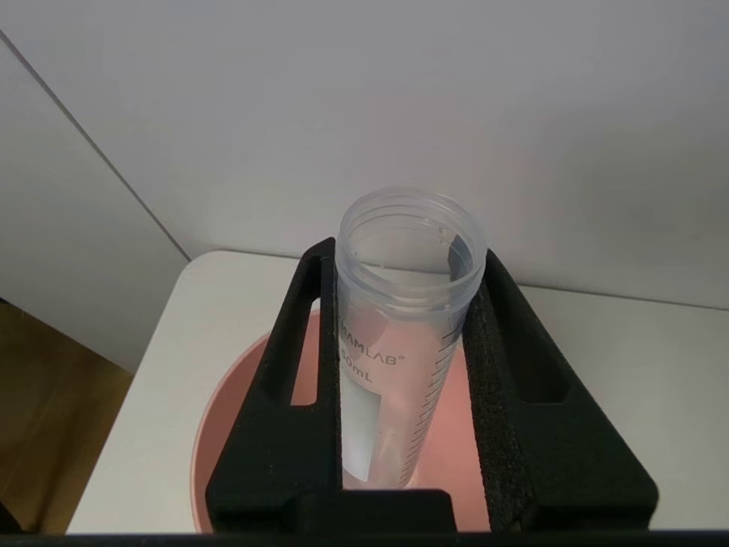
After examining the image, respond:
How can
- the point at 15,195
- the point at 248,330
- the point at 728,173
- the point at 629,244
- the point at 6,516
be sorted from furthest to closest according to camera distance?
the point at 6,516 → the point at 15,195 → the point at 248,330 → the point at 629,244 → the point at 728,173

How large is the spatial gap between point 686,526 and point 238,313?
0.302 meters

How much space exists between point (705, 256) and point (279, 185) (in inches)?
9.69

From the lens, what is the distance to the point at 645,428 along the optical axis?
0.286m

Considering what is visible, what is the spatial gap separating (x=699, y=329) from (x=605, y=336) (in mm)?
57

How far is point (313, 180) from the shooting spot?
28.6 cm

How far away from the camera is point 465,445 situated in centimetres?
25.2

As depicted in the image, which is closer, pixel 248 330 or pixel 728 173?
pixel 728 173

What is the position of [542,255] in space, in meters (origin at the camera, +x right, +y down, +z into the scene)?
(0.110, -0.011, 0.304)

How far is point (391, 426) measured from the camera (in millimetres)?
136

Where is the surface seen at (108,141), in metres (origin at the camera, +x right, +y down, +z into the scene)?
(-0.154, -0.079, 0.290)

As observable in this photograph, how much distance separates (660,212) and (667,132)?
0.185 ft

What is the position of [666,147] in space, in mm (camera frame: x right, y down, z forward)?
(132, -55, 214)

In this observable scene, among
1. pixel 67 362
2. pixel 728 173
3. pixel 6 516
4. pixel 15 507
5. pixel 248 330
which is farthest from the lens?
pixel 67 362

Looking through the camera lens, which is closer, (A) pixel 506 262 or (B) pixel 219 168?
(B) pixel 219 168

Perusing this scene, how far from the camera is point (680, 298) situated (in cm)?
31.4

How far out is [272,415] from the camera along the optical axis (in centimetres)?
7.6

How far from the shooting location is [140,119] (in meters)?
0.268

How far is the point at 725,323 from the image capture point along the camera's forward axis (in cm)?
30.8

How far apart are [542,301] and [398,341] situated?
0.250 meters

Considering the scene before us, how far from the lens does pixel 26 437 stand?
1.151m

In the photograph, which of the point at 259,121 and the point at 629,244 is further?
the point at 629,244

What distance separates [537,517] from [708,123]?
7.95 inches
